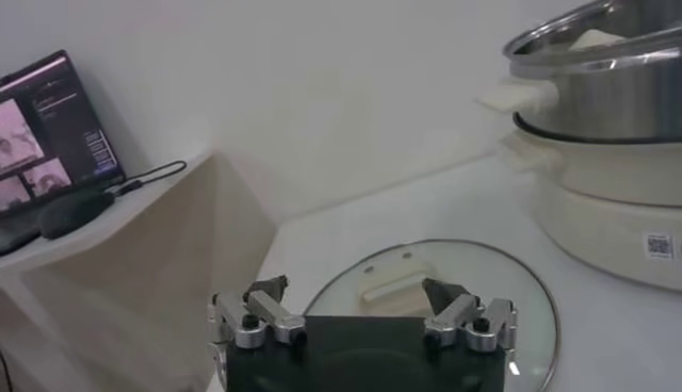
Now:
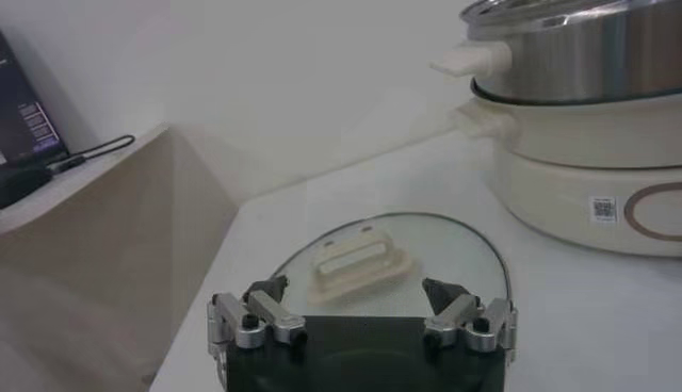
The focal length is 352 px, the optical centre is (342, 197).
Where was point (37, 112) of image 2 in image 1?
[100, 139]
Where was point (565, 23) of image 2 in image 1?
[612, 67]
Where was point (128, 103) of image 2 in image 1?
[179, 130]
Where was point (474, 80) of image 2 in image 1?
[518, 114]
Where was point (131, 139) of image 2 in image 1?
[183, 164]
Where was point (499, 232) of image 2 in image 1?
[543, 263]
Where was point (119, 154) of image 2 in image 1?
[172, 180]
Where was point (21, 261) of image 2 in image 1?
[77, 274]
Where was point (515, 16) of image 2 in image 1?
[562, 58]
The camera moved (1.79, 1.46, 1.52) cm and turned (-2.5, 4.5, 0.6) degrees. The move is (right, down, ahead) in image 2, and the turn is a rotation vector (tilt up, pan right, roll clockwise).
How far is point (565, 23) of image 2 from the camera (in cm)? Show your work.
In image 1: (612, 67)
Lens distortion: small
Corrected for the turn = (612, 67) rotated by (2.5, -4.5, -0.6) degrees = (573, 54)
Parallax in y = 54 - 23 = 31 px
Pixels from centre = 54 - 197 = -143 px
Depth = (focal length × move down - pixels from centre × move ahead) / parallax = (352 × 1.46 - (-143) × 1.52) / 31 = (513.92 - (-217.36)) / 31 = 731.28 / 31 = 23.6 cm
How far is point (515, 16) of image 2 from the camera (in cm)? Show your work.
In image 1: (562, 58)
Lens distortion: small
Corrected for the turn = (562, 58) rotated by (2.5, -4.5, -0.6) degrees = (527, 44)
Parallax in y = 44 - 16 = 28 px
Pixels from centre = 44 - 197 = -153 px
Depth = (focal length × move down - pixels from centre × move ahead) / parallax = (352 × 1.46 - (-153) × 1.52) / 28 = (513.92 - (-232.56)) / 28 = 746.48 / 28 = 26.7 cm
